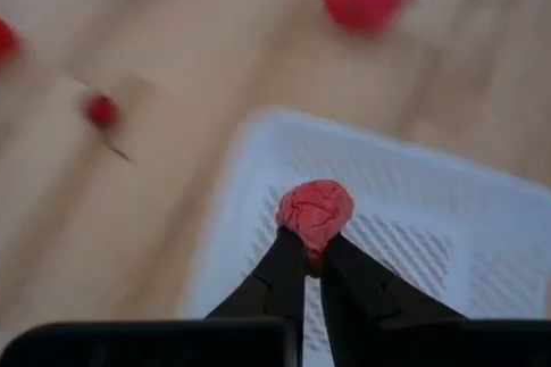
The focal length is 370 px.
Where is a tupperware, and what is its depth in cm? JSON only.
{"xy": [456, 244], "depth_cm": 27.9}
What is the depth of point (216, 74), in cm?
29.5
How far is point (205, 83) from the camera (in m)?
0.292
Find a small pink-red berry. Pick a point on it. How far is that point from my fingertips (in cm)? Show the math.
Where the fingertips would meet: at (310, 249), depth ≈ 11.0 cm
Small pink-red berry: at (315, 214), depth ≈ 10.3 cm
Ahead = object depth − fingertip depth = 10.3 − 11.0 = -0.7 cm
Right of the fingertips ≈ 0.1 cm
Down from the fingertips ≈ -1.1 cm
Total distance = √(ahead² + right² + down²) = √((-0.7)² + 0.1² + (-1.1)²) = 1.3 cm
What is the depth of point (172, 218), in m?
0.265
